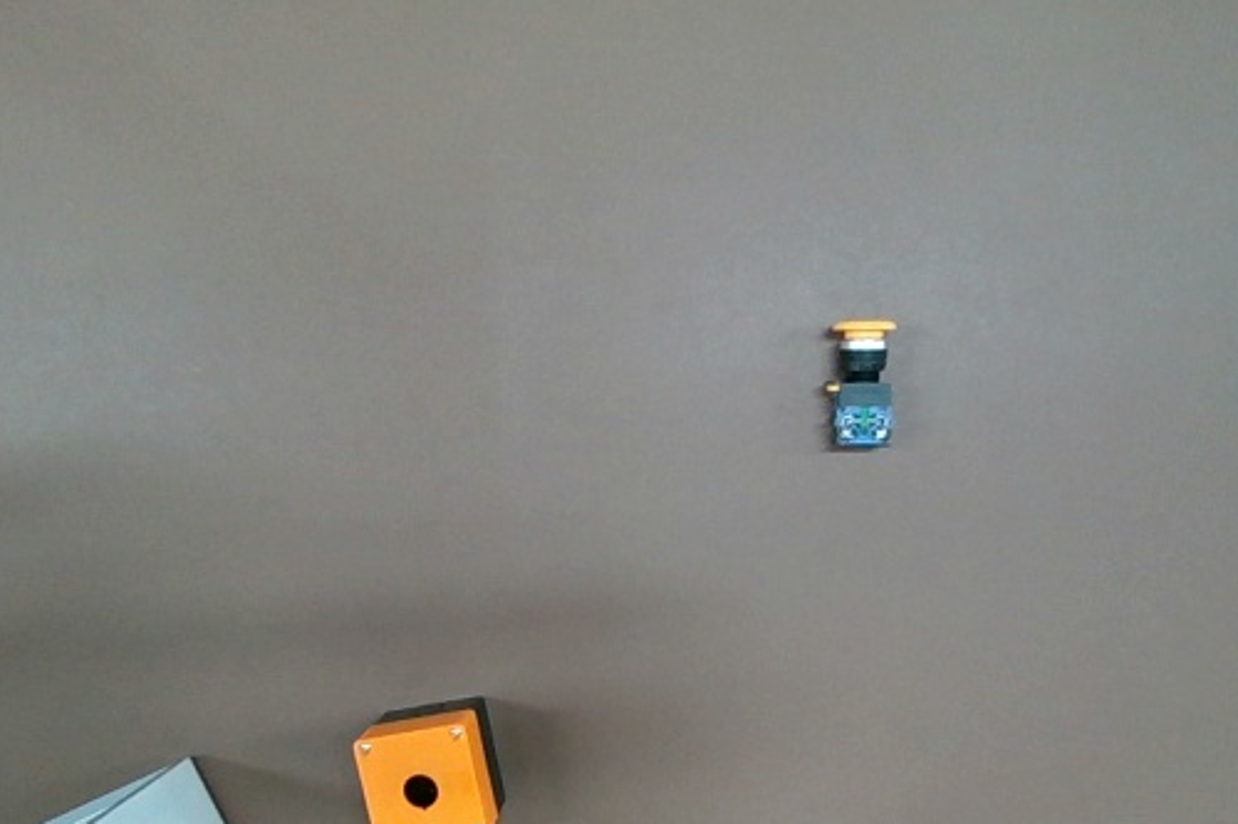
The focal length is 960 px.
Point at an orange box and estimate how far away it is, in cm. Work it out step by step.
Position in the image: (427, 760)
Endpoints: (364, 791), (497, 765)
Apparent span = √((497 - 364)² + (791 - 765)²) = 136 px
Physical span ≈ 8.4 cm
Distance from the camera = focal length · physical span / apparent span = 960 · 8.4 / 136 = 59.3 cm
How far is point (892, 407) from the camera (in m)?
0.614
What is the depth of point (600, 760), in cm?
65.2
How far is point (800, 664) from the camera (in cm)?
63.9
